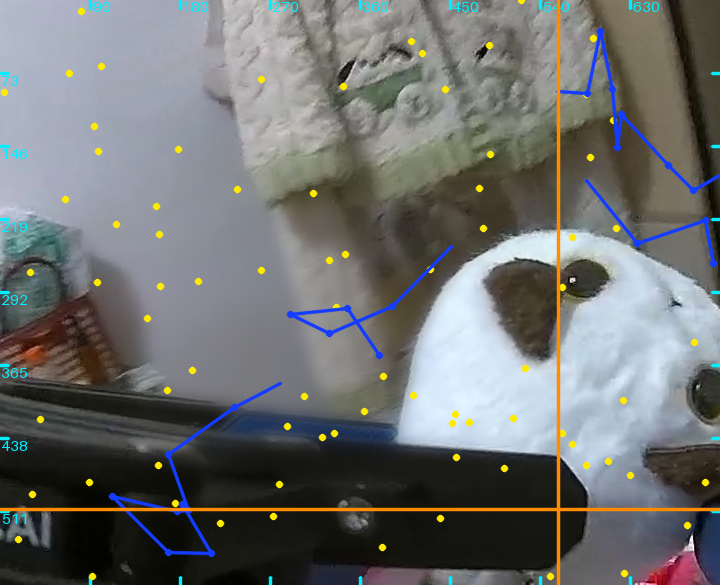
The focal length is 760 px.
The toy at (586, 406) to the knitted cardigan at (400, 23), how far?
935mm.
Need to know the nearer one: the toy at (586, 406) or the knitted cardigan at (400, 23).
The toy.
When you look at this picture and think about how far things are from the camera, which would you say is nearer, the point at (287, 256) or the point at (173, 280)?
The point at (287, 256).
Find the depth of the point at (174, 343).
1571mm.
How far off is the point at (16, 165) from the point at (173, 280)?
403mm.
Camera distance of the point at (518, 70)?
1094mm.
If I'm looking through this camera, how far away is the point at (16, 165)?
1365mm.
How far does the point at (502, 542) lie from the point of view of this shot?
107mm.
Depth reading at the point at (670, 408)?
118mm.
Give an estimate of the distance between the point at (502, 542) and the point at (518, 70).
1073mm.
